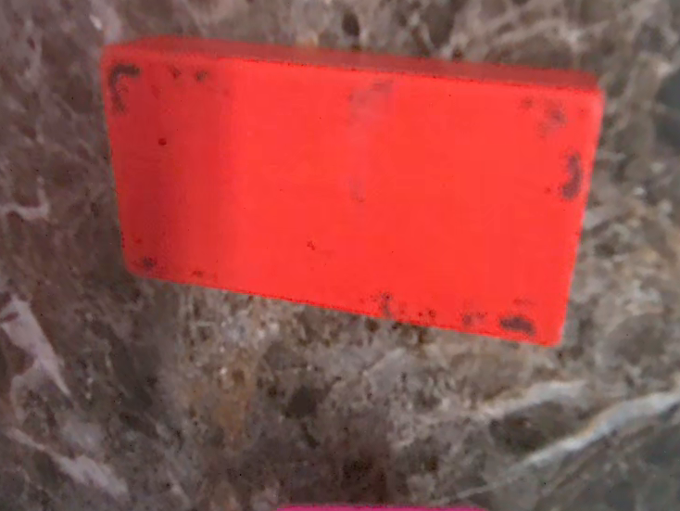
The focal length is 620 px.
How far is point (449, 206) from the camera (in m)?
0.07
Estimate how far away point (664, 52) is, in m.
0.08
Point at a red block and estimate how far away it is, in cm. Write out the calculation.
Location: (361, 183)
Endpoints: (109, 140), (583, 211)
Span in pixels = √((583 - 109)² + (211 - 140)²) = 479 px
Real span ≈ 6.1 cm
Depth = focal length · real span / span in pixels = 620 · 6.1 / 479 = 7.9 cm
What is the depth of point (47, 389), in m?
0.12
